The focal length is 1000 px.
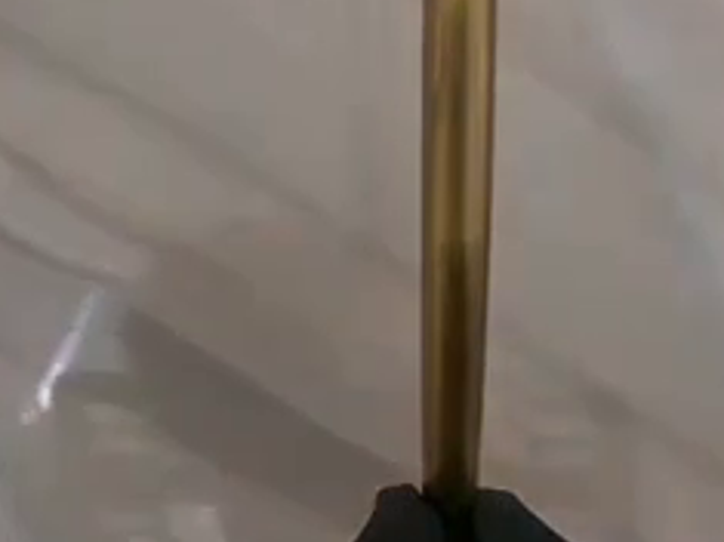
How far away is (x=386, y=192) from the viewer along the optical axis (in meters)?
0.16

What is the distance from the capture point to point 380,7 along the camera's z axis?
16.3cm

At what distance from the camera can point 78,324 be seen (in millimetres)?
158

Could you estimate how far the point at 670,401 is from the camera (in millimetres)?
161

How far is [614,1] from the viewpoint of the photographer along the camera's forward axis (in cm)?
16.4

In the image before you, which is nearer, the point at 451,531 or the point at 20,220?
the point at 451,531

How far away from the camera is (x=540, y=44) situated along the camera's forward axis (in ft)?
0.54

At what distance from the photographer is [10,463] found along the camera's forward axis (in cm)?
15.6

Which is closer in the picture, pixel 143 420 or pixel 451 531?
pixel 451 531

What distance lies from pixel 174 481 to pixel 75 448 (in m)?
0.02

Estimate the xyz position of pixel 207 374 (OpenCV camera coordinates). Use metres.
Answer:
(-0.024, 0.017, 0.158)

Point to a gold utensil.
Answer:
(454,137)

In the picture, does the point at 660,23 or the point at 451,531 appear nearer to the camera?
the point at 451,531

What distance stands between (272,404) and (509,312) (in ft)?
0.13

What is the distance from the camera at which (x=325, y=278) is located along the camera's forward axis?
0.16 meters

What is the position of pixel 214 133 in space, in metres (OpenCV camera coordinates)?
(-0.023, -0.021, 0.160)

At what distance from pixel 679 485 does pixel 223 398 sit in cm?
7.5

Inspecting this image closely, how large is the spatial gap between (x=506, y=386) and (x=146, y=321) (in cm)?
5.8
